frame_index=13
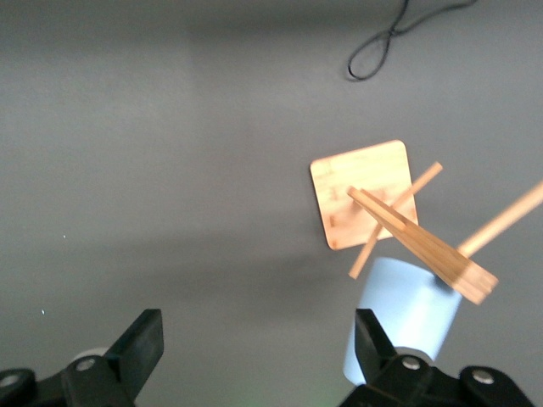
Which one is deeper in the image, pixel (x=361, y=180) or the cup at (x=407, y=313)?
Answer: Pixel (x=361, y=180), it's more distant.
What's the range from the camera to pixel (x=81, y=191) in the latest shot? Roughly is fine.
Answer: Approximately 57 centimeters.
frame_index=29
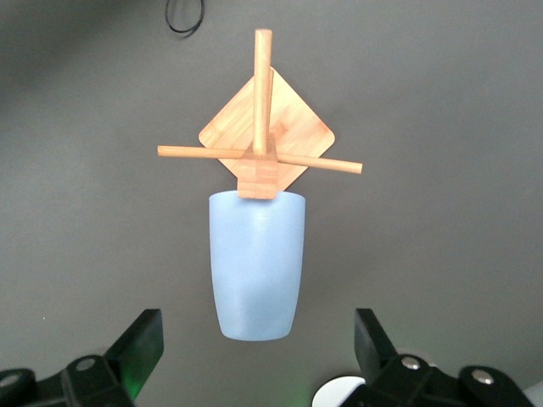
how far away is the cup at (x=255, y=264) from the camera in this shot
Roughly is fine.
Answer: Looks like 23 centimeters.
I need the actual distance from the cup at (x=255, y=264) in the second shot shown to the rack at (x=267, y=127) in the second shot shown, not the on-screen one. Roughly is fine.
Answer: The distance is about 10 centimeters.
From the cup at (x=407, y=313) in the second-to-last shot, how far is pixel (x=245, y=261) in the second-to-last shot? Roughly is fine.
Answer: Roughly 36 centimeters in a straight line.
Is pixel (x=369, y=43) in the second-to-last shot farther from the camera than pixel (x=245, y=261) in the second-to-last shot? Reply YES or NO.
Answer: NO
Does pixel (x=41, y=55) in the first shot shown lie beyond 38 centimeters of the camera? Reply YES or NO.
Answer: YES
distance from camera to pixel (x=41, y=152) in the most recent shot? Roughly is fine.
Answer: Somewhere near 53 centimeters.
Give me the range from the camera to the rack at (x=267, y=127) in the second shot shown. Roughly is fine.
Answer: It's 22 centimeters away.
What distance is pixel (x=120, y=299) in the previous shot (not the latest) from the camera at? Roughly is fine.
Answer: About 61 centimeters from the camera.
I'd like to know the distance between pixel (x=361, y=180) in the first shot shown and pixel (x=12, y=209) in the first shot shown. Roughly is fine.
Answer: Around 61 centimeters.
